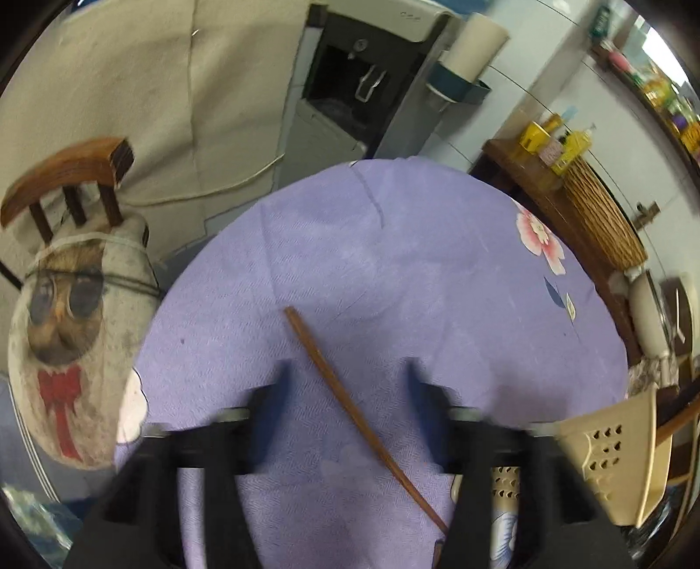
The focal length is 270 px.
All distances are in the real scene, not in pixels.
> I'd like to know the distance between pixel (304, 170) and pixel (152, 191).
roughly 487 millimeters
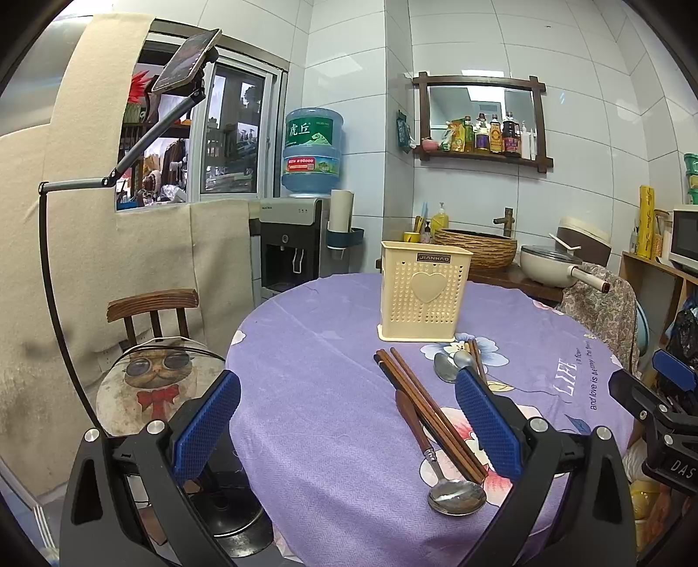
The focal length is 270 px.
> I'd like to know the distance between pixel (444, 151) and pixel (257, 249).
roughly 1061 millimeters
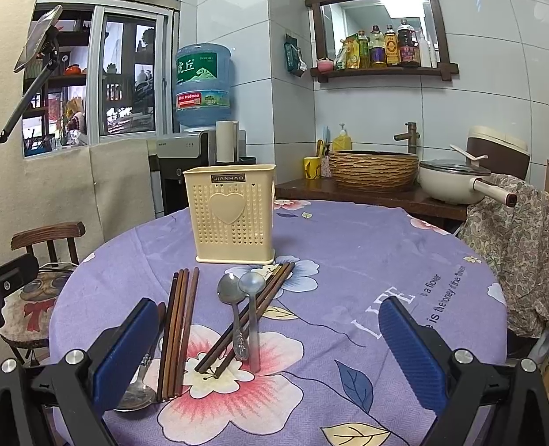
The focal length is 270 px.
> I'd like to know the distance between pixel (140, 283) and pixel (430, 279).
roughly 439 millimeters
